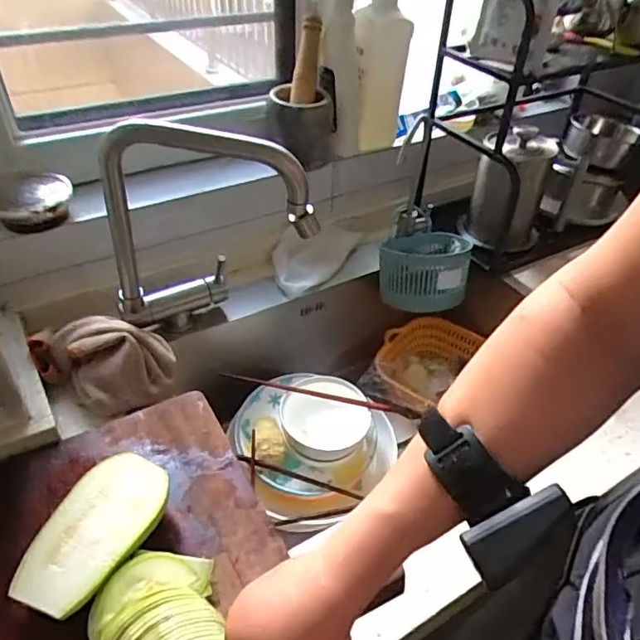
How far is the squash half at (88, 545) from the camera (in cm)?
49.7
